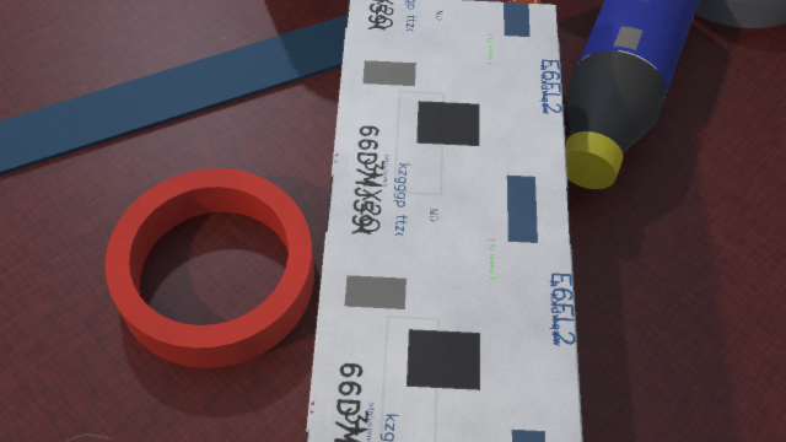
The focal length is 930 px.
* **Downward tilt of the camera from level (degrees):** 59
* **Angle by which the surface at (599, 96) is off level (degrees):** 30
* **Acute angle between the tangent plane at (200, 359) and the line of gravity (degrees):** 0
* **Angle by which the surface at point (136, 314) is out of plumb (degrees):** 90
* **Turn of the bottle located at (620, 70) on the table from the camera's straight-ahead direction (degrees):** 21
